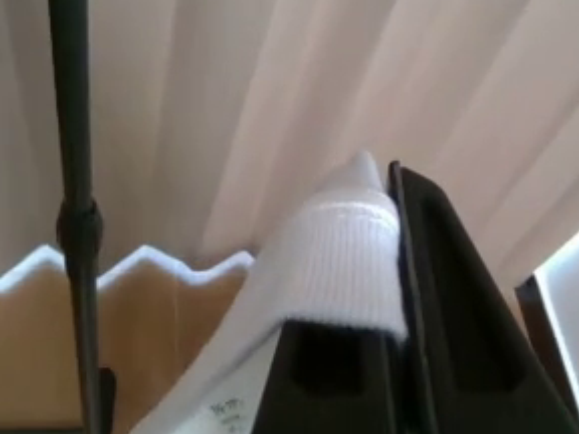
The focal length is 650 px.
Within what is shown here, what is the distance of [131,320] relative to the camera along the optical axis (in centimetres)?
118.6

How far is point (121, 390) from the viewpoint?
111.0 centimetres

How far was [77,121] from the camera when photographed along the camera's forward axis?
15.59 inches

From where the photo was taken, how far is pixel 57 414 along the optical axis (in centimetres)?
109.3

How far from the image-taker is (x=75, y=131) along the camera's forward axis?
402 mm

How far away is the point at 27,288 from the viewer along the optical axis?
3.949 feet

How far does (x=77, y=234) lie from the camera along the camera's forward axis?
1.586 feet
